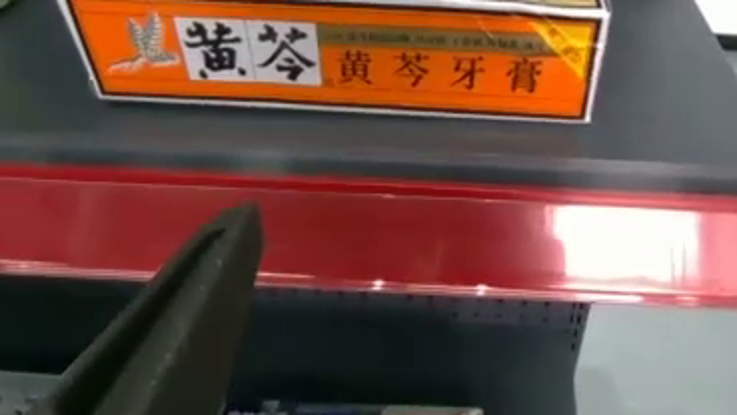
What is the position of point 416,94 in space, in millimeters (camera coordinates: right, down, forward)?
(18, -43, 252)

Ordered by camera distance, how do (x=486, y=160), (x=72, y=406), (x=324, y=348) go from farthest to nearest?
1. (x=324, y=348)
2. (x=486, y=160)
3. (x=72, y=406)

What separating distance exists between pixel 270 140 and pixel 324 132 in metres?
0.02

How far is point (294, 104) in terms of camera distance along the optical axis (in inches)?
10.32

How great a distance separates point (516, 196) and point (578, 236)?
28 mm

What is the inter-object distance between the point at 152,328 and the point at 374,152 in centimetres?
14.9

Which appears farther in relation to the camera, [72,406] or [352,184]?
[352,184]

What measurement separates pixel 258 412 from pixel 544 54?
445 mm

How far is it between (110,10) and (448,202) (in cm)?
13.6

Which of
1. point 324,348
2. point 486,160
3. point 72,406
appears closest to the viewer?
point 72,406

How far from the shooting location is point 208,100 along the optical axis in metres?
0.27

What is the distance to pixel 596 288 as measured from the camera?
23.9 cm

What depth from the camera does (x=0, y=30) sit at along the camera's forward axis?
1.100ft

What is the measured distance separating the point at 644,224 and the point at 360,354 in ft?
1.50

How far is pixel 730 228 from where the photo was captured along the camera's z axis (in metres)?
0.22

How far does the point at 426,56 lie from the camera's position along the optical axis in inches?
9.54

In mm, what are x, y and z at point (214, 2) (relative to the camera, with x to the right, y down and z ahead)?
(-52, -70, 241)

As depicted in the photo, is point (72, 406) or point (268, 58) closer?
point (72, 406)

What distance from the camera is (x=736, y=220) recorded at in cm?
22.2

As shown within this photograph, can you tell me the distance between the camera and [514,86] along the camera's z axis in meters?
0.24

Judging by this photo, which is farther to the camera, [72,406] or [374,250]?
[374,250]

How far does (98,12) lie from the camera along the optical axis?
251 millimetres

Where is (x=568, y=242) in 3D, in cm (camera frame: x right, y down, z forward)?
(7.3, 1.3, 23.4)
